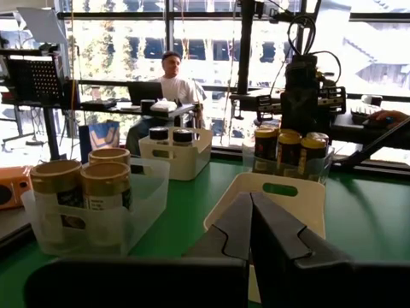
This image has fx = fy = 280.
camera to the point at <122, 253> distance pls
~36.5 centimeters.

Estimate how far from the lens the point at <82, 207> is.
~36.9 centimeters.

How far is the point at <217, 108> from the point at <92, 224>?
~297.0 centimeters.

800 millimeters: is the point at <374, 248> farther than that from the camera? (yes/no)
No.

